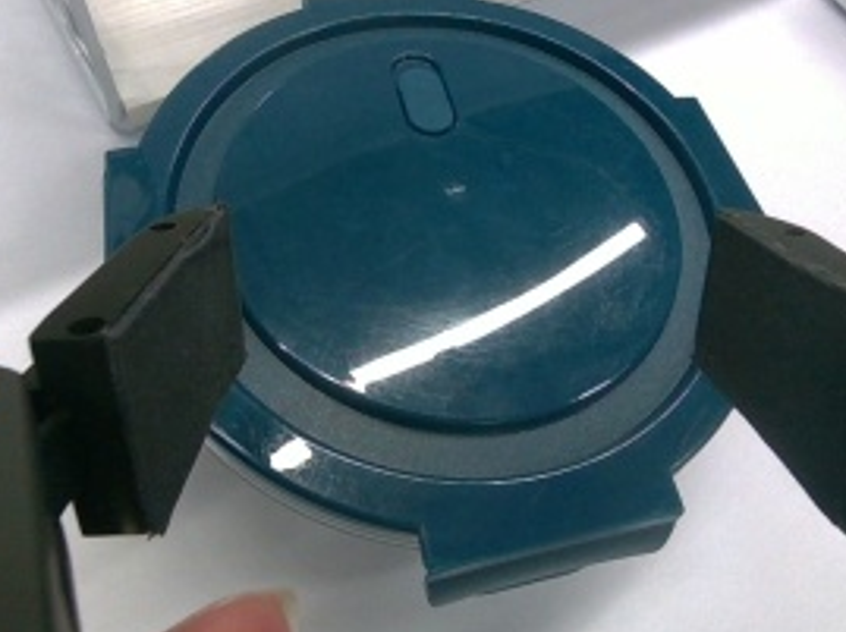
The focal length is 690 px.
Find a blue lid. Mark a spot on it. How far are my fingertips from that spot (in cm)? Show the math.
Where the fingertips would meet: pixel (454, 238), depth ≈ 10.8 cm
Blue lid: pixel (473, 183), depth ≈ 16.4 cm
Ahead = object depth - fingertip depth = 16.4 - 10.8 = 5.6 cm
Right of the fingertips ≈ 0.7 cm
Down from the fingertips ≈ -1.5 cm
Straight-line distance = √(ahead² + right² + down²) = √(5.6² + 0.7² + (-1.5)²) = 5.8 cm
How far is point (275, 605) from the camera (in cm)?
16.6
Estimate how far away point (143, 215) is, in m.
0.140
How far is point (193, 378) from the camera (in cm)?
9.0
